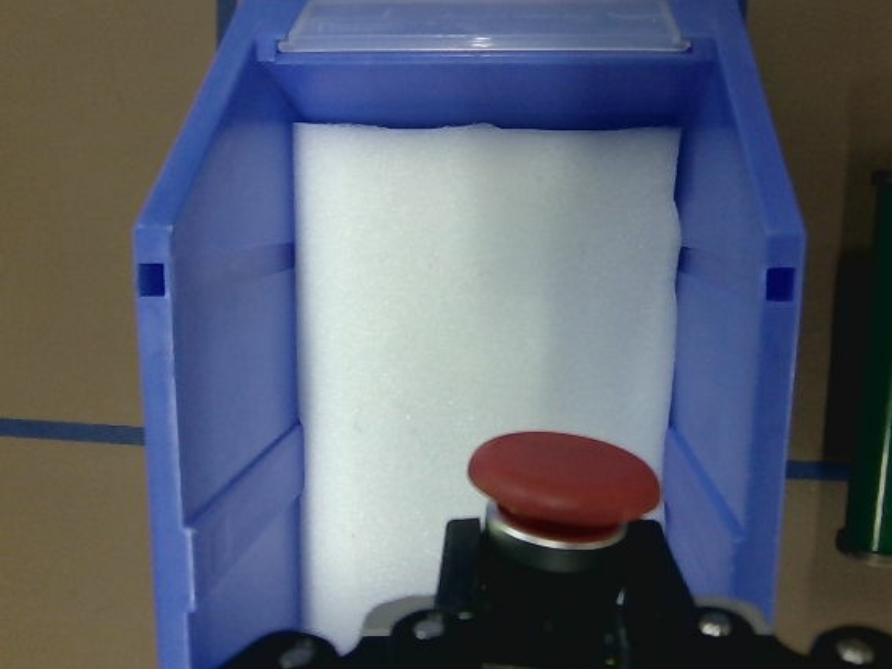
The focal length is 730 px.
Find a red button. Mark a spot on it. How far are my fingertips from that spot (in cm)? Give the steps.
Where the fingertips would meet: at (562, 561), depth ≈ 16.0 cm
Red button: at (567, 486), depth ≈ 14.7 cm
Ahead = object depth - fingertip depth = 14.7 - 16.0 = -1.3 cm
Right of the fingertips ≈ 0.0 cm
Down from the fingertips ≈ -2.0 cm
Straight-line distance = √(ahead² + right² + down²) = √((-1.3)² + 0.0² + (-2.0)²) = 2.4 cm
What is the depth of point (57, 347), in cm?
36.1
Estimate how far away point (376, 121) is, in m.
0.311
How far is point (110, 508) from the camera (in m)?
0.373
